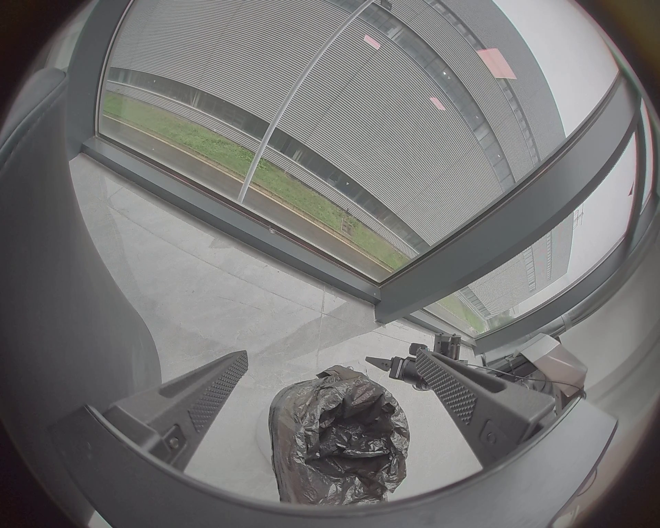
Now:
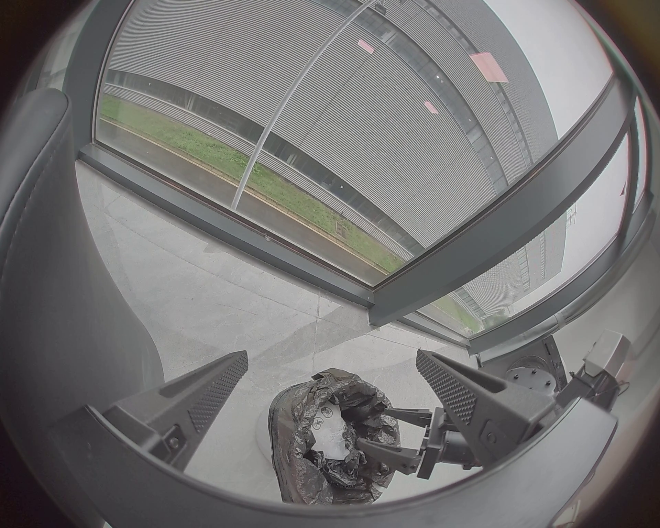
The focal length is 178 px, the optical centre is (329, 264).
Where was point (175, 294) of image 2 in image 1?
[175, 287]
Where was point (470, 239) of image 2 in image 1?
[481, 234]
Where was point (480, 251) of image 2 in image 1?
[491, 247]
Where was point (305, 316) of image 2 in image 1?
[309, 311]
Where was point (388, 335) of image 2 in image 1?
[394, 333]
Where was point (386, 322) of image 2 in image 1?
[392, 319]
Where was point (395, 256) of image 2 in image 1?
[400, 254]
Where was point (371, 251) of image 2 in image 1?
[378, 245]
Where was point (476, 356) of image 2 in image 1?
[482, 356]
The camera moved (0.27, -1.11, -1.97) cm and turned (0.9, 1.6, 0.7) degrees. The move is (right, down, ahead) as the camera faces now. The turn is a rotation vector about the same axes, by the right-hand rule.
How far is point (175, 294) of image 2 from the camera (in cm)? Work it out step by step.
Same point in image 1: (175, 287)
Lens distortion: too large to triangulate
Estimated depth ~ 35.7 cm
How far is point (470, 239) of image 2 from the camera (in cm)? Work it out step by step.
Same point in image 1: (481, 234)
Lens distortion: too large to triangulate
Estimated depth ~ 50.5 cm
